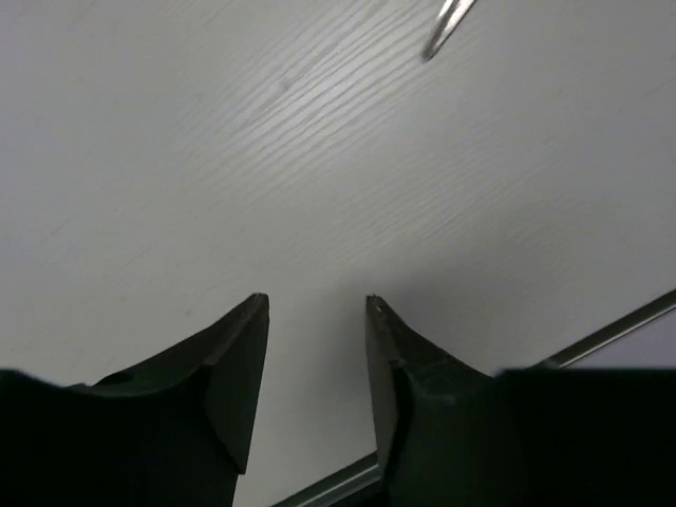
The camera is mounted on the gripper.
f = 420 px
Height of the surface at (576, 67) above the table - 0 millimeters
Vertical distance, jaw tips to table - 83 millimeters
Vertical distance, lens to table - 224 millimeters
